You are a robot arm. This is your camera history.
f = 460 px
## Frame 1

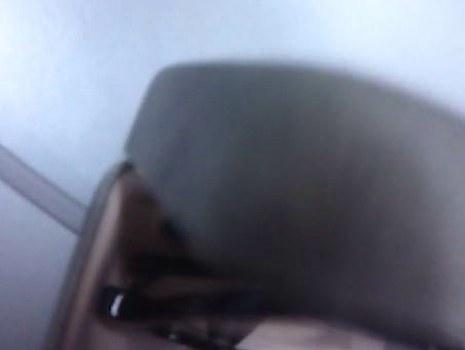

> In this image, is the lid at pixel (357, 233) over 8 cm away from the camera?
yes
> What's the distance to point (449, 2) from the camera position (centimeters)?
14.6 cm
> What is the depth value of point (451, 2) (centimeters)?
14.6 cm
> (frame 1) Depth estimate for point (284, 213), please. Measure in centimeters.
12.8 cm
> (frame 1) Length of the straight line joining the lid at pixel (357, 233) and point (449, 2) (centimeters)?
8.1 cm
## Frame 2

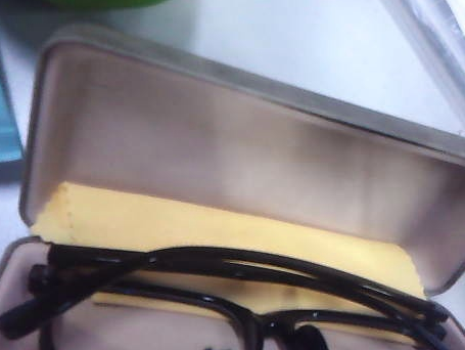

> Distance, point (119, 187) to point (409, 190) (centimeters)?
9.7 cm
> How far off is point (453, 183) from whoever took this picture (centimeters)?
15.5 cm
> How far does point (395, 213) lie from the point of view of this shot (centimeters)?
16.4 cm
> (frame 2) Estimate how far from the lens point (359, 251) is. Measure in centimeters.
16.5 cm
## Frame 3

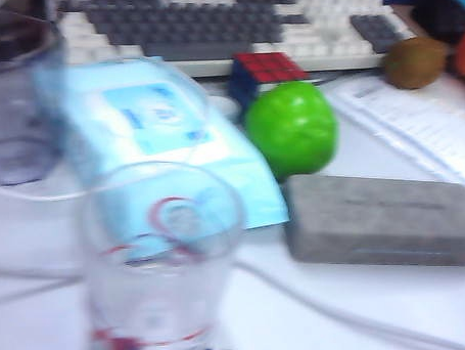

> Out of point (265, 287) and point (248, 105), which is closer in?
point (265, 287)
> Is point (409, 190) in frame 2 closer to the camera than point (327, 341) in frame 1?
no
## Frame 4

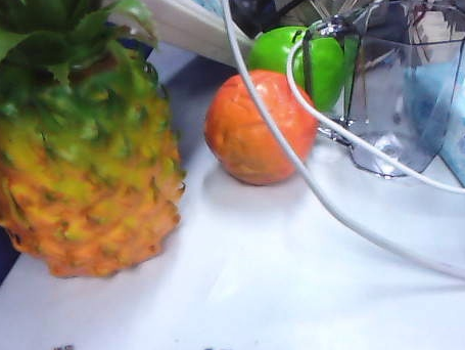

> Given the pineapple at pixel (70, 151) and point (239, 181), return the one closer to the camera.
the pineapple at pixel (70, 151)
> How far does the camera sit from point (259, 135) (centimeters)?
29.1 cm
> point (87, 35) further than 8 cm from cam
yes
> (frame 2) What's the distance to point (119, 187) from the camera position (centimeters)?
14.9 cm
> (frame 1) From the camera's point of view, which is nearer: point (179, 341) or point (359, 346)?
point (179, 341)
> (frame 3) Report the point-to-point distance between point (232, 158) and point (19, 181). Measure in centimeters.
15.8 cm
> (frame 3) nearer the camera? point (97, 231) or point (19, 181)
point (97, 231)
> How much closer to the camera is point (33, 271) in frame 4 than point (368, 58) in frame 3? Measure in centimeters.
26.8 cm
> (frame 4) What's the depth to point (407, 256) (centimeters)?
26.6 cm
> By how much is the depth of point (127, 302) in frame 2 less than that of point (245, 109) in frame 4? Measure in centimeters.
14.7 cm
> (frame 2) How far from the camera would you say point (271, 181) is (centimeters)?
15.1 cm
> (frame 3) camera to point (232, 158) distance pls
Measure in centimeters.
35.3 cm
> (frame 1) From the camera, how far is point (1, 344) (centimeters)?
9.8 cm
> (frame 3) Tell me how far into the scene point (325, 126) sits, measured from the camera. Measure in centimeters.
35.5 cm
